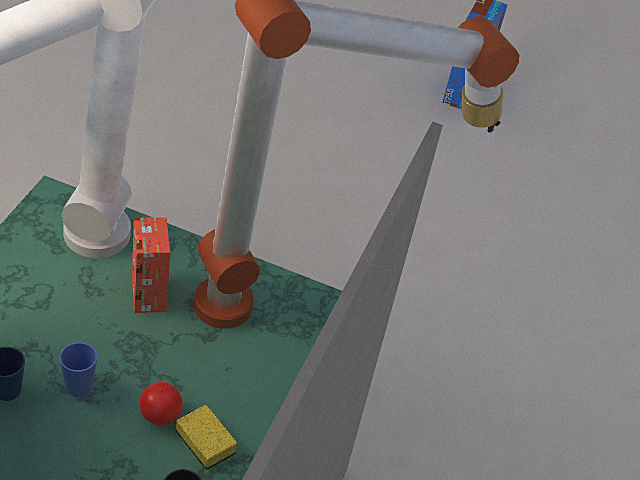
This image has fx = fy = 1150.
the box at pixel (x=150, y=264) depth (from camera) (m): 2.22
straight-line distance the sponge at pixel (x=206, y=437) to the spot at (x=8, y=66) (m): 2.09
closer one (the spot at (x=489, y=8), the sponge at pixel (x=206, y=437)): sponge at pixel (x=206, y=437)
3D dist the cup at pixel (x=78, y=367) to the box at pixel (x=150, y=264) (m): 0.24
closest to lens, the spot at (x=503, y=479) or the cup at pixel (x=78, y=367): cup at pixel (x=78, y=367)
lens-to-spot at (x=343, y=243) distance (m): 3.42
